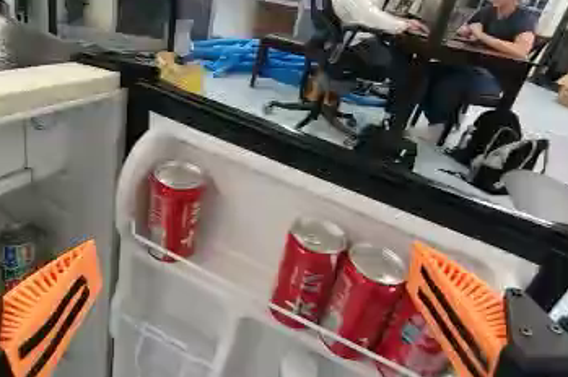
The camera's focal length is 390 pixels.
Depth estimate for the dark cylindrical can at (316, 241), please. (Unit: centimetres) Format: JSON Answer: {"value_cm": 36.7}
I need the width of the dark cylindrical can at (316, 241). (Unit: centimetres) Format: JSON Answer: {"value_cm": 5.1}
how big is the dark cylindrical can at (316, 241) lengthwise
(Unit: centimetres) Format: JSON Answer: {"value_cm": 9.2}
